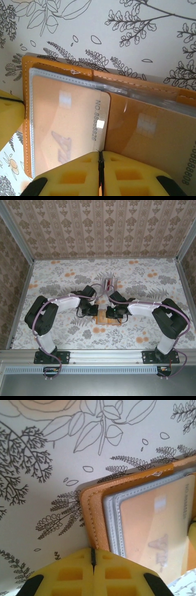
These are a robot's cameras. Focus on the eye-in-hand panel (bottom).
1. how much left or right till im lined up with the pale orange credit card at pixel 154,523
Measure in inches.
Close to 1.5in right.
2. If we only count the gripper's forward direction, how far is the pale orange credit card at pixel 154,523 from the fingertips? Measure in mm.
Something like 12mm.
